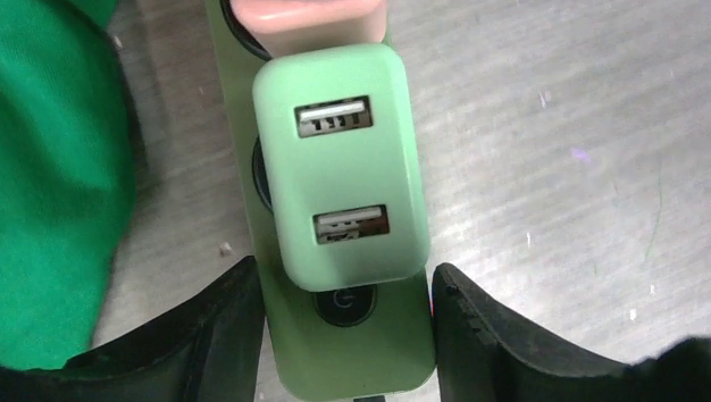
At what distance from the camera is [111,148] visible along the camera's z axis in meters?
0.128

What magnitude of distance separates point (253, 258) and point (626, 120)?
134 mm

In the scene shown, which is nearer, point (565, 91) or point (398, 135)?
point (398, 135)

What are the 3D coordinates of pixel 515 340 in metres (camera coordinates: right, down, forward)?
(0.028, 0.024, 0.085)

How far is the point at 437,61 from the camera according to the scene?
6.28 inches

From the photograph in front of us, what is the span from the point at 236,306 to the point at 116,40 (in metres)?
0.092

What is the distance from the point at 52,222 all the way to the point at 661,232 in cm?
19.3

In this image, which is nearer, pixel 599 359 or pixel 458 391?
pixel 599 359

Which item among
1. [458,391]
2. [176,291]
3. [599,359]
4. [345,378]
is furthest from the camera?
[176,291]

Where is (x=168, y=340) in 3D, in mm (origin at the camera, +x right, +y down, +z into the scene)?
(-33, 24, 85)

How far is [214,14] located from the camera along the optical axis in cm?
12.1

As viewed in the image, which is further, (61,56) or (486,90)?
(486,90)

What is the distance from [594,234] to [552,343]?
0.338ft

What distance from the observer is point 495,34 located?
161mm

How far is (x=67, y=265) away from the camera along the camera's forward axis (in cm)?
12.5

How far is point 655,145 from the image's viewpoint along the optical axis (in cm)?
17.2

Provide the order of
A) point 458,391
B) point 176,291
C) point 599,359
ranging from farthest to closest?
point 176,291 > point 458,391 > point 599,359

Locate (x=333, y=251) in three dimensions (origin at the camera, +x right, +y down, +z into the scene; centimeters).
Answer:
(-0.4, 1.0, 9.2)

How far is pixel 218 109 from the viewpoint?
0.501ft

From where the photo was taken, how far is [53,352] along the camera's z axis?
0.141 metres

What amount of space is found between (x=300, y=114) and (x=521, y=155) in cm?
10.3

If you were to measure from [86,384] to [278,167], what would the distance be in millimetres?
48

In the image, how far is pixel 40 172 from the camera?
11.9 cm
